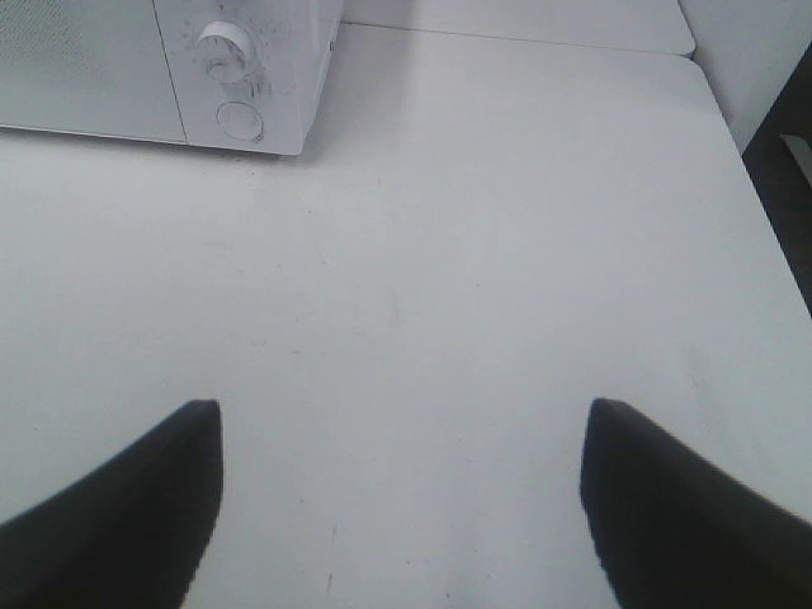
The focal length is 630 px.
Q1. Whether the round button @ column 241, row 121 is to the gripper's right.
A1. No

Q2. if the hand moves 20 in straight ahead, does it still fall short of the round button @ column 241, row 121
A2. No

